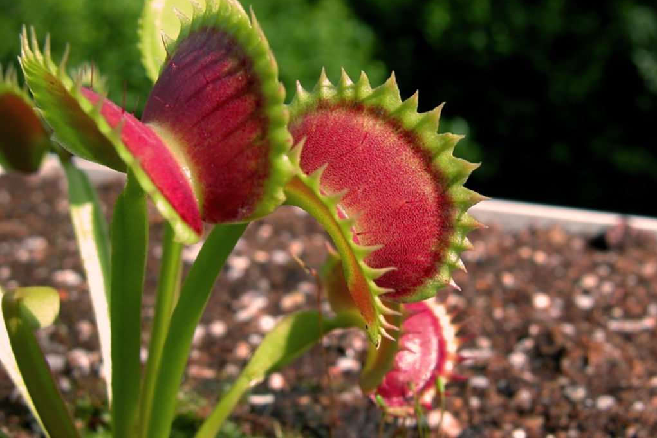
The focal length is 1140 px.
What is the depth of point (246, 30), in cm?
11.7
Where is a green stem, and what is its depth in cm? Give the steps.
Position in the image: (92, 254)
Endpoints: (69, 157), (109, 401)
Size in the image = sqrt((109 - 69)^2 + (401 - 157)^2) = 247 px
Real size ≈ 3.4 cm
Distance = focal length * real size / size in the image = 1140 * 3.4 / 247 = 15.7 cm
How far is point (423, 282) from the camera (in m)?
0.127
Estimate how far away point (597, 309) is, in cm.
21.1
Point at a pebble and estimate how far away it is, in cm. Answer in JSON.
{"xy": [632, 325], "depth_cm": 20.5}
